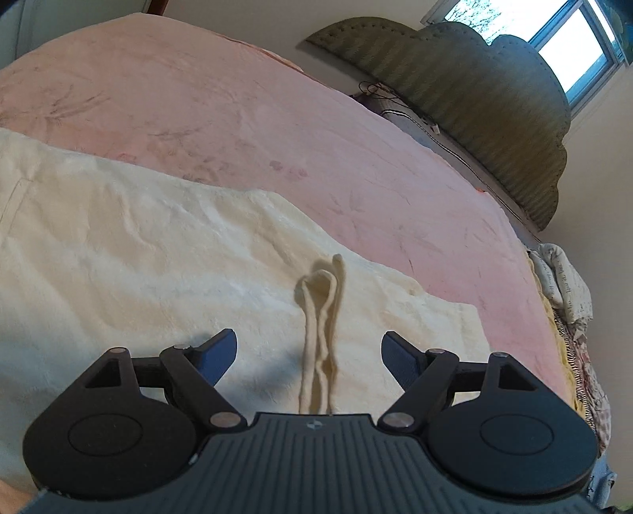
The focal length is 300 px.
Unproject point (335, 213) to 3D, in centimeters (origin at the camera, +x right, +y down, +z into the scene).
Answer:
(2.2, -6.3, 33.8)

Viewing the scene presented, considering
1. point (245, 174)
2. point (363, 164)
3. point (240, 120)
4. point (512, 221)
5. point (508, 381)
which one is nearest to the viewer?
point (508, 381)

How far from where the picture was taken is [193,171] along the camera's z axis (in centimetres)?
25.4

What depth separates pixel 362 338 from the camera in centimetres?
25.7

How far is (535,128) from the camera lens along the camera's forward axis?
1281 millimetres

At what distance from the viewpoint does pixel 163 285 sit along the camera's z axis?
18.4 centimetres

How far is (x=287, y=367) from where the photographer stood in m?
0.203

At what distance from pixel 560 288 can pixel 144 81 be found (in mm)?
1360

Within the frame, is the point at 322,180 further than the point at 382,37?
No

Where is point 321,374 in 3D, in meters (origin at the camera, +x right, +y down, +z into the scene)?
(0.004, 0.077, 0.205)

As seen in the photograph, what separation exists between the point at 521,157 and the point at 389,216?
1.717 m

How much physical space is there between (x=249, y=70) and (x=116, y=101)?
0.961 feet

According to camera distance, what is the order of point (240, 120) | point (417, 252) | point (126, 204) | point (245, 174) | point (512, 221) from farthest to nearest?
point (512, 221) > point (417, 252) > point (240, 120) > point (245, 174) > point (126, 204)

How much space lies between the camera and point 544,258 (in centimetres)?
95.2

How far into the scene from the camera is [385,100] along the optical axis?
1092 millimetres

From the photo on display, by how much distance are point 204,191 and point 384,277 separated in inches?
7.75

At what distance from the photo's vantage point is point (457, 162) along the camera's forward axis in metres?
1.142

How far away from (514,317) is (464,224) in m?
0.228

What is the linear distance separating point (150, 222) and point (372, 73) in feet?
4.563

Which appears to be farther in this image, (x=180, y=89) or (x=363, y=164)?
(x=363, y=164)

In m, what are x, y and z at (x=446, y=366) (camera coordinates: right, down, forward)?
(0.044, 0.033, 0.089)

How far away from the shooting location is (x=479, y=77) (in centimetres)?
111.8
